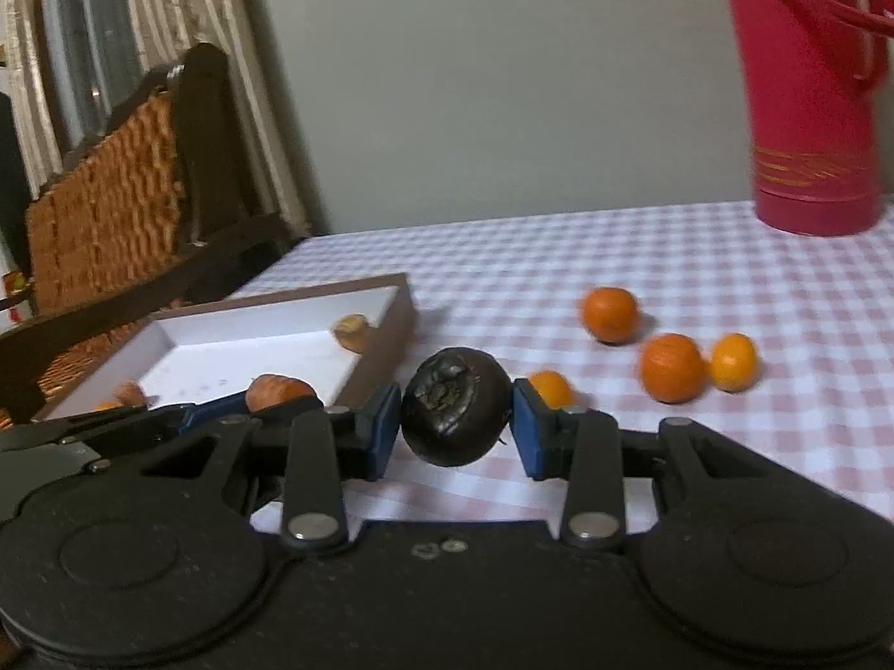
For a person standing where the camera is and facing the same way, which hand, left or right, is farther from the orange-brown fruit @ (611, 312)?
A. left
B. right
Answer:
A
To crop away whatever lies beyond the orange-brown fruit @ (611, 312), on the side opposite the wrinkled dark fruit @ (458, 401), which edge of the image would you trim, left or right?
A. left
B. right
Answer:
B
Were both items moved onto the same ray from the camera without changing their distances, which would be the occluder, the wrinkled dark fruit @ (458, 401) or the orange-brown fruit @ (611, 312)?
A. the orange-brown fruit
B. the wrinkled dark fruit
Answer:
B
